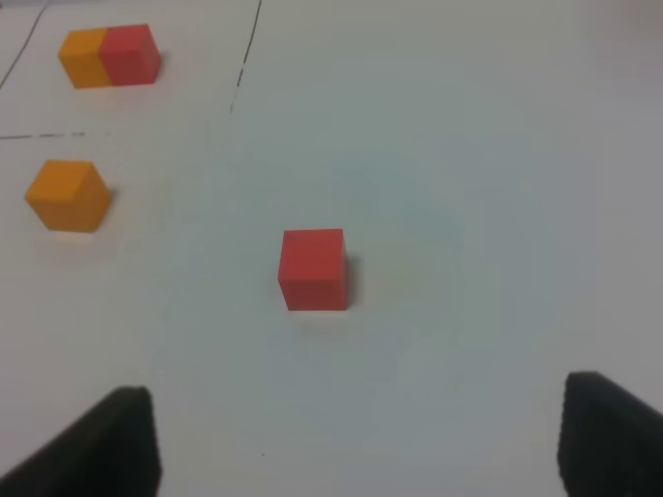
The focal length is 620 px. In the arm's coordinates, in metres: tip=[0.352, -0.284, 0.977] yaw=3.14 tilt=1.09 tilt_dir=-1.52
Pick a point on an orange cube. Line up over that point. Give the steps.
Orange cube: pixel (66, 195)
Going straight down, the gripper lands: below the picture
Offset right in the picture ≈ -0.219 m
Offset up in the picture ≈ 0.281 m
Picture right, in the arm's axes = (cos(yaw), sin(yaw)) = (cos(3.14), sin(3.14)) = (-1.000, 0.002)
Picture up, in the arm's axes = (-sin(yaw), cos(yaw)) = (-0.002, -1.000)
Move = offset right × picture right + offset up × picture up = -0.219 × (-1.000, 0.002) + 0.281 × (-0.002, -1.000) = (0.218, -0.281) m
Goal = tip + move = (0.352, -0.284) + (0.218, -0.281) = (0.570, -0.565) m
Length of the move = √(0.218² + (-0.281)²) = 0.356 m
Lined up already (within 0.02 m)? 0.356 ≥ 0.02, so no
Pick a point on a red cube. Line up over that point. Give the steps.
Red cube: pixel (314, 269)
Going straight down, the gripper lands: below the picture
Offset right in the picture ≈ -0.033 m
Offset up in the picture ≈ 0.191 m
Picture right, in the arm's axes = (cos(yaw), sin(yaw)) = (cos(3.14), sin(3.14)) = (-1.000, 0.002)
Picture up, in the arm's axes = (-sin(yaw), cos(yaw)) = (-0.002, -1.000)
Move = offset right × picture right + offset up × picture up = -0.033 × (-1.000, 0.002) + 0.191 × (-0.002, -1.000) = (0.033, -0.191) m
Goal = tip + move = (0.352, -0.284) + (0.033, -0.191) = (0.385, -0.475) m
Length of the move = √(0.033² + (-0.191)²) = 0.194 m
Lined up already (within 0.02 m)? 0.194 ≥ 0.02, so no
